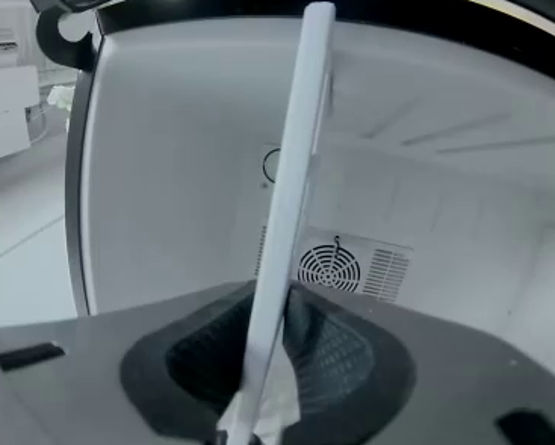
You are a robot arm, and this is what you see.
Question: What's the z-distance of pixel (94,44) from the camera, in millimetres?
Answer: That's 79 mm.

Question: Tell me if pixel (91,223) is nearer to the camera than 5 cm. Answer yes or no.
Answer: No.

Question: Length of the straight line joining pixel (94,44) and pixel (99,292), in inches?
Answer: 6.1 in

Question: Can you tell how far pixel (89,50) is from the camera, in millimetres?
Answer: Roughly 80 mm from the viewpoint.

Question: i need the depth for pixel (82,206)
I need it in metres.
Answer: Pixel (82,206) sits about 0.110 m away.

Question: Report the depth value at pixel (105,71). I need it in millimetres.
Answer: Its depth is about 86 mm.

